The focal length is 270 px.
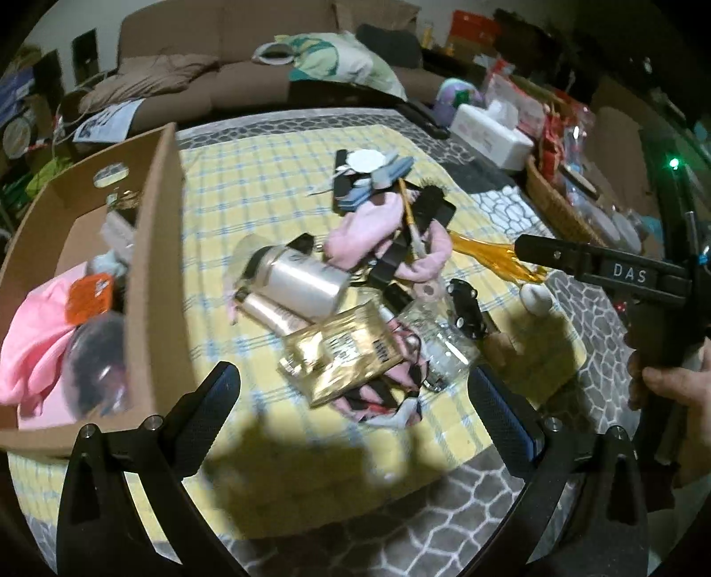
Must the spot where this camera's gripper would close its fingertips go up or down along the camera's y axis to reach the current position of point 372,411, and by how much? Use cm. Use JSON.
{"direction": "down", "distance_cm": 5.8}

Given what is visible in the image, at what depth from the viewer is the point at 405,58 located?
1.128 m

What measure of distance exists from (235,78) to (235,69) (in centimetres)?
18.7

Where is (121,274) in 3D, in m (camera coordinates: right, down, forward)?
(-0.207, -0.010, 0.179)

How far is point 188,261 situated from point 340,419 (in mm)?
205

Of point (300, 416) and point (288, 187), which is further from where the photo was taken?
point (288, 187)

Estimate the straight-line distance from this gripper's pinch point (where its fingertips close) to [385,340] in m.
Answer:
0.068

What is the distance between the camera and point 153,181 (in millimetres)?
178

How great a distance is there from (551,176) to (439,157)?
0.779 feet

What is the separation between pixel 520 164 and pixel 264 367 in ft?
1.908

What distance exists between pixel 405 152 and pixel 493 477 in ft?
1.561

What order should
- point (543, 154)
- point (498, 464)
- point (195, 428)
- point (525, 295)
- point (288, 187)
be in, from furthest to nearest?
point (543, 154) > point (288, 187) > point (525, 295) > point (498, 464) > point (195, 428)

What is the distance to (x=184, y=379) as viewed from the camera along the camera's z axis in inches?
5.89

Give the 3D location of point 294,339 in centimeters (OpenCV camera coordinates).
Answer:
(-4.1, 3.8, 18.8)

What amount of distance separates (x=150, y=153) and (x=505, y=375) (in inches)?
19.48

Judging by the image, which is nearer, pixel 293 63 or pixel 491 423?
pixel 491 423

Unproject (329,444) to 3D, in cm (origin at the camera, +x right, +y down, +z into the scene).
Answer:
(-1.7, 11.3, 17.1)

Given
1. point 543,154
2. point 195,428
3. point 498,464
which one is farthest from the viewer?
point 543,154

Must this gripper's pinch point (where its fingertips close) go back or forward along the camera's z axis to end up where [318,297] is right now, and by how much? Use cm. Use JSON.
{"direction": "forward", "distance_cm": 7.1}

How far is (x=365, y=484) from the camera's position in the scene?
0.156 meters

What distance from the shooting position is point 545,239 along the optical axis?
0.453ft

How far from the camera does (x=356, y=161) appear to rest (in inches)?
12.93

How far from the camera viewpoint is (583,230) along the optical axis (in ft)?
0.985

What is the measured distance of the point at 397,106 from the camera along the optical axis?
0.592 metres

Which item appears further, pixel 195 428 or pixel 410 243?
pixel 410 243

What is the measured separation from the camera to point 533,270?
288 mm

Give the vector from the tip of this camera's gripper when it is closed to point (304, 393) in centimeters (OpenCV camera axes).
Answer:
(-3.4, 3.9, 4.7)
